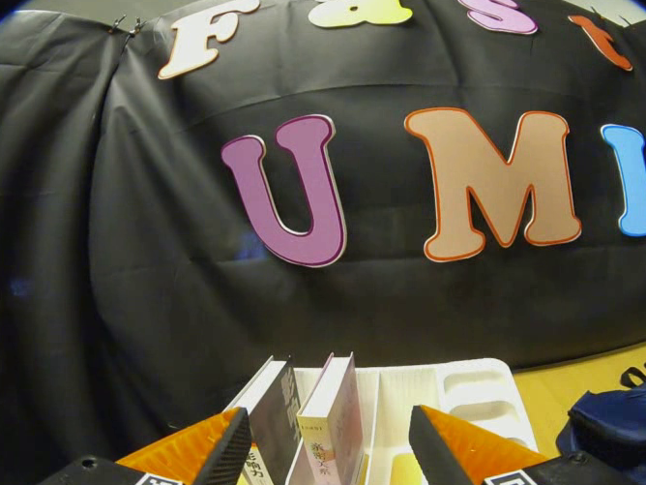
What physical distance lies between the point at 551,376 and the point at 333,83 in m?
0.90

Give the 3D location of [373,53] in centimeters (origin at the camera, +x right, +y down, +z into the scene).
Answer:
(10.6, -47.6, 55.6)

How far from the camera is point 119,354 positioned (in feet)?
1.99

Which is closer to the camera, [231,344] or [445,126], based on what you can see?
[445,126]

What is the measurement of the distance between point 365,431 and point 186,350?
1.631 ft

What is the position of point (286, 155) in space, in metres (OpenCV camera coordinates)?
(-0.076, -0.210, 0.629)

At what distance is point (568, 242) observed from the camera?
487 millimetres

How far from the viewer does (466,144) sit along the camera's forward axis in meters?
0.51

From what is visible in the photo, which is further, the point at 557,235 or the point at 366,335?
the point at 366,335

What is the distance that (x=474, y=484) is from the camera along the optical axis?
0.06m

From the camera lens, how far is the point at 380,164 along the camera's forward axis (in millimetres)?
574

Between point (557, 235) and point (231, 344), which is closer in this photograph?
point (557, 235)

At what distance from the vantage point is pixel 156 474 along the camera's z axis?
61mm

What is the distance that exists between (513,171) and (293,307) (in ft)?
1.87

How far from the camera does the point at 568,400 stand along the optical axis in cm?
41.5

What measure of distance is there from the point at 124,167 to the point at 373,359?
85.8cm

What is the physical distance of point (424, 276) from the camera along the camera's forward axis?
0.58 m

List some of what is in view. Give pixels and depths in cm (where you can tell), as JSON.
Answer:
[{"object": "white bookshelf", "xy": [474, 389], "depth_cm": 32.4}, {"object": "blue schoolbag", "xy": [638, 409]}, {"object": "light book", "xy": [334, 423], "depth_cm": 24.4}, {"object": "dark book", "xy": [276, 428], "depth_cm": 30.3}]
